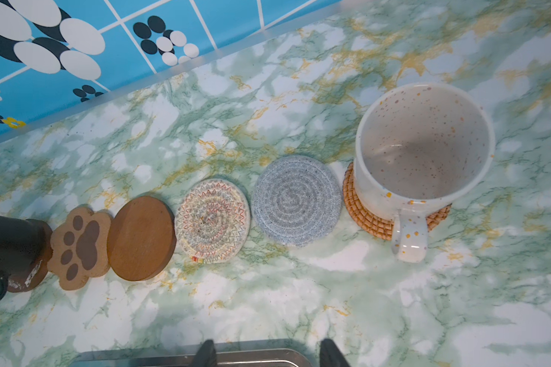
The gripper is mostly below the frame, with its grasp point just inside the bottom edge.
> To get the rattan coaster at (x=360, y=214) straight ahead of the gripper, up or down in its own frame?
down
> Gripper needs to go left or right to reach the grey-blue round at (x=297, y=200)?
right
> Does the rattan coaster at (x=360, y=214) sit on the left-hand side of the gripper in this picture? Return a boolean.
false
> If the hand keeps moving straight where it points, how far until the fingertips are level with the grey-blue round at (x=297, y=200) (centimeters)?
21.0 centimeters
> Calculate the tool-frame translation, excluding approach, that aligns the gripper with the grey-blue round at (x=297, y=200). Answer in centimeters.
4.2 centimeters to the right, 3.4 centimeters down
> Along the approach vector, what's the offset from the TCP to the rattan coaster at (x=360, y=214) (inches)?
7.2 inches
